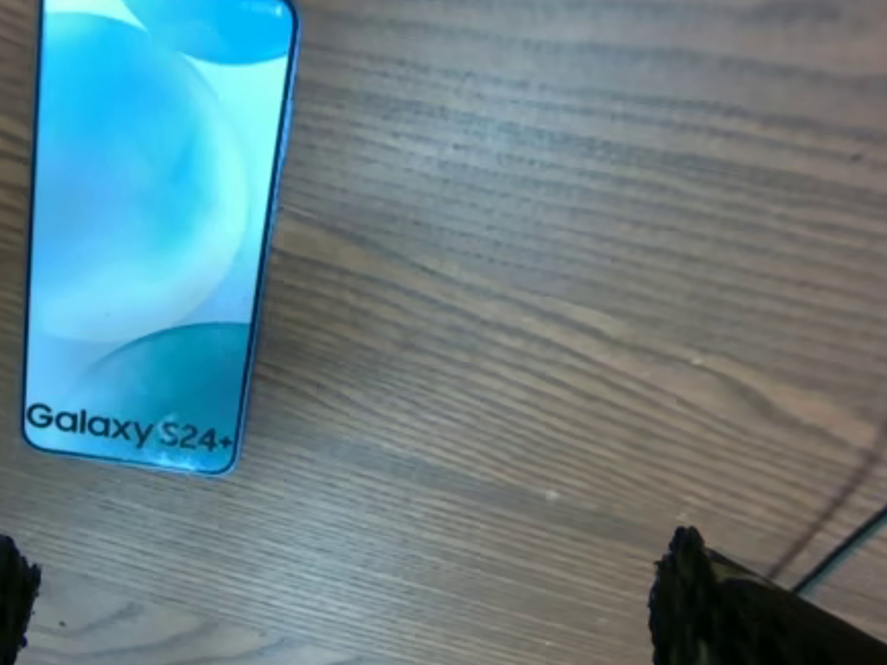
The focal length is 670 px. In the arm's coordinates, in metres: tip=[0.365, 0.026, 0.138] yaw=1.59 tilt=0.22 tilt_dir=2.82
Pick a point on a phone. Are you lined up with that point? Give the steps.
Phone: pixel (166, 48)
Spot straight below the gripper: (319, 335)
Error right in the picture ≈ -0.044 m
Error up in the picture ≈ 0.091 m
Picture right, in the arm's axes = (cos(yaw), sin(yaw)) = (cos(1.59), sin(1.59)) = (-0.019, 1.000)
Picture up, in the arm's axes = (-sin(yaw), cos(yaw)) = (-1.000, -0.019)
Move = error right * picture right + error up * picture up = -0.044 * (-0.019, 1.000) + 0.091 * (-1.000, -0.019) = (-0.090, -0.046) m
Target = tip + move = (0.365, 0.026) + (-0.090, -0.046) = (0.275, -0.020) m
Distance to move = sqrt((-0.090)^2 + (-0.046)^2) = 0.101 m
Lined up (within 0.02 m)? 0.101 >= 0.02, so no
